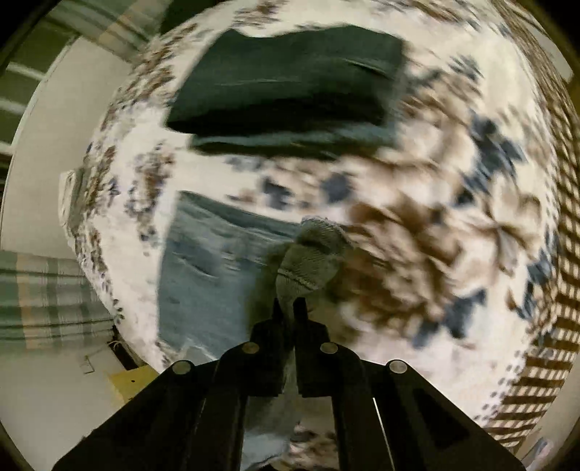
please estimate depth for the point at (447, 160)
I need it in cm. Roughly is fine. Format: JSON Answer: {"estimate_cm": 20}
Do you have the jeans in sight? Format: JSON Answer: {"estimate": true}
